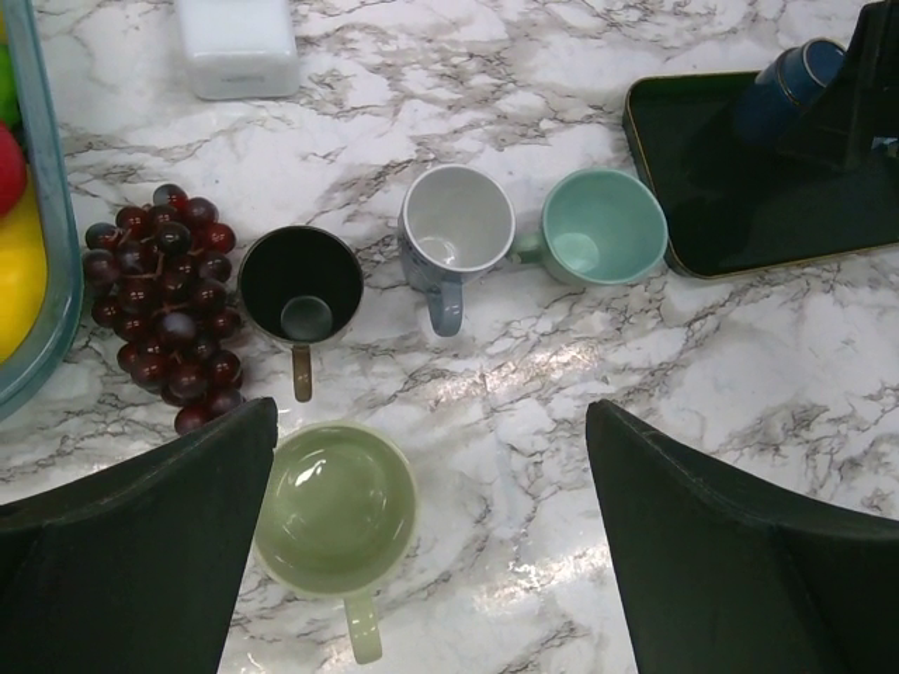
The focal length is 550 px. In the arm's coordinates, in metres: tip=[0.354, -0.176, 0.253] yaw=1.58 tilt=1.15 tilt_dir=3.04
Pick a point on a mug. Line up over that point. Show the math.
Mug: at (457, 216)
Going straight down, the gripper lands at: (368, 456)
Offset right in the picture ≈ 0.053 m
Offset up in the picture ≈ 0.160 m
Picture right, in the arm's axes = (cos(yaw), sin(yaw)) = (cos(1.58), sin(1.58)) = (-0.009, 1.000)
Picture up, in the arm's axes = (-sin(yaw), cos(yaw)) = (-1.000, -0.009)
Move = offset right * picture right + offset up * picture up = 0.053 * (-0.009, 1.000) + 0.160 * (-1.000, -0.009) = (-0.160, 0.052) m
Goal = tip + move = (0.354, -0.176) + (-0.160, 0.052) = (0.194, -0.124) m
Length of the move = sqrt((-0.160)^2 + 0.052^2) = 0.168 m
Lined up already (within 0.02 m)? 0.168 >= 0.02, so no
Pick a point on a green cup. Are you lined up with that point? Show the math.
Green cup: at (600, 235)
Going straight down, the gripper lands at: (368, 456)
Offset right in the picture ≈ 0.175 m
Offset up in the picture ≈ 0.171 m
Picture right, in the arm's axes = (cos(yaw), sin(yaw)) = (cos(1.58), sin(1.58)) = (-0.009, 1.000)
Picture up, in the arm's axes = (-sin(yaw), cos(yaw)) = (-1.000, -0.009)
Move = offset right * picture right + offset up * picture up = 0.175 * (-0.009, 1.000) + 0.171 * (-1.000, -0.009) = (-0.173, 0.173) m
Goal = tip + move = (0.354, -0.176) + (-0.173, 0.173) = (0.181, -0.003) m
Length of the move = sqrt((-0.173)^2 + 0.173^2) = 0.245 m
Lined up (within 0.02 m)? 0.245 >= 0.02, so no
